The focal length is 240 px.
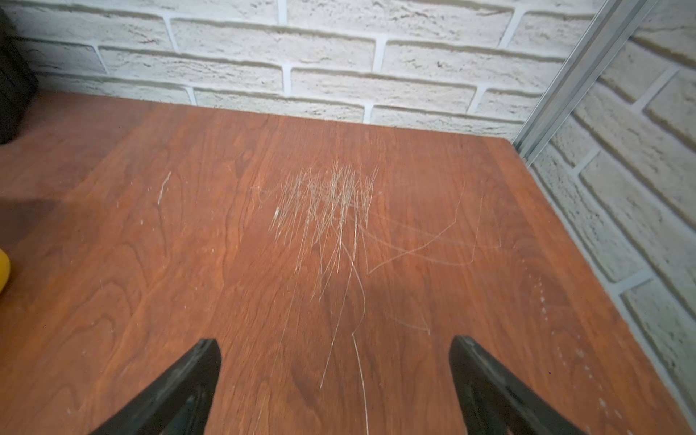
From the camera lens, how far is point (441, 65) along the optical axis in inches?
14.05

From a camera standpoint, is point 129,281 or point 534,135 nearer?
point 129,281

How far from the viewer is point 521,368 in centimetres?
19.1

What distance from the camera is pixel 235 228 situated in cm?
25.3

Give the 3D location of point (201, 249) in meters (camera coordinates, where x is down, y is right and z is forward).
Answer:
(0.033, -0.129, 0.235)

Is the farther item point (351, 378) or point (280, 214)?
point (280, 214)

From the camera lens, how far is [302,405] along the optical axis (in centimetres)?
16.7

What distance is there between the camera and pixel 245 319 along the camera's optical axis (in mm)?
199

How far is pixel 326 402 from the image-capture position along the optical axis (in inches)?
6.64

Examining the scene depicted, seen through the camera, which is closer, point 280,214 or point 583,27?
point 280,214

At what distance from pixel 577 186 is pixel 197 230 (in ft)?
1.446

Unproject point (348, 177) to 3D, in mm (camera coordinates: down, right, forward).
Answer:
(-44, 15, 313)

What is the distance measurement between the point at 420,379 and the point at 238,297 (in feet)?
0.513

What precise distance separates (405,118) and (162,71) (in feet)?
1.312

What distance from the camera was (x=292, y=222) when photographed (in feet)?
0.857

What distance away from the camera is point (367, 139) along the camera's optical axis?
1.206ft

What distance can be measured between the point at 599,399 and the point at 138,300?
367 millimetres

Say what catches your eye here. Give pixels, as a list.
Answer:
- box [3, 269]
